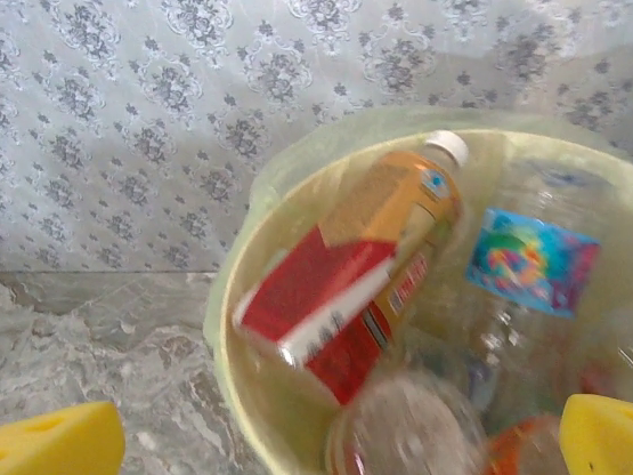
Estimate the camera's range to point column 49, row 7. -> I'd say 42.8 cm.
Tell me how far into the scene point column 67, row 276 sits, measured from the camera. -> It's roughly 74.4 cm from the lens.
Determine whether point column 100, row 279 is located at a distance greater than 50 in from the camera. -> no
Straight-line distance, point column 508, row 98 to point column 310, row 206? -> ~24.2 cm
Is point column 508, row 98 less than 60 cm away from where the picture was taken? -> yes
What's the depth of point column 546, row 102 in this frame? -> Around 40.9 cm.
